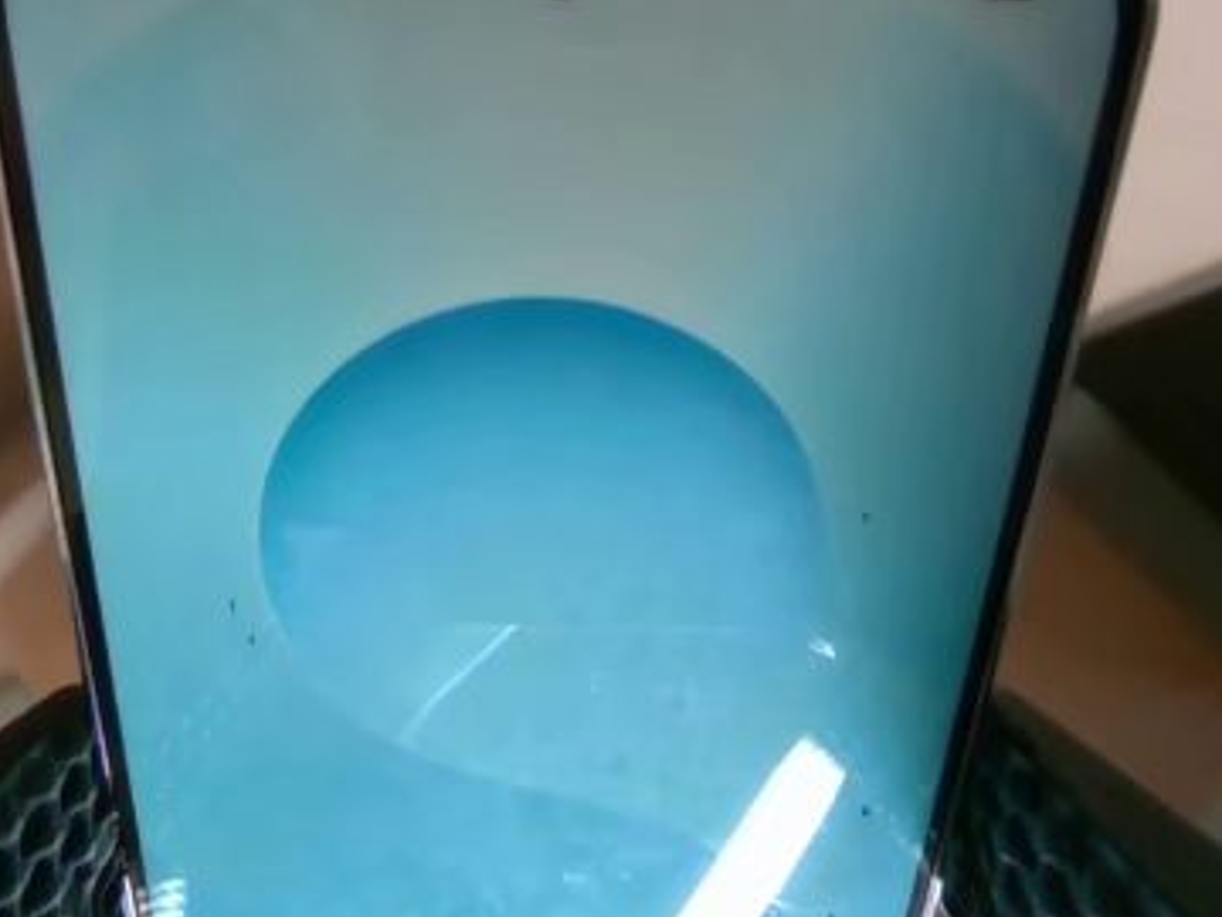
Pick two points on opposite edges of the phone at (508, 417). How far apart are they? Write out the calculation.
Physical size ≈ 7.0 cm
Edges: (42, 417), (1047, 417)
Apparent size = 1047 − 42 = 1005 px
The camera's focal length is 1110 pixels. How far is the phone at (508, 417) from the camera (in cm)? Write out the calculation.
Distance = focal length × physical size ÷ apparent size = 1110 × 7.0 ÷ 1005 = 7.7 cm
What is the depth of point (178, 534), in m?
0.081
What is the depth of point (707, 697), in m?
0.086
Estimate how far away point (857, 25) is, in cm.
6.7
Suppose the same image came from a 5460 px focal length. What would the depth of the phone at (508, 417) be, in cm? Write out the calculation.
Distance = focal length × physical size ÷ apparent size = 5460 × 7.0 ÷ 1005 = 38.0 cm
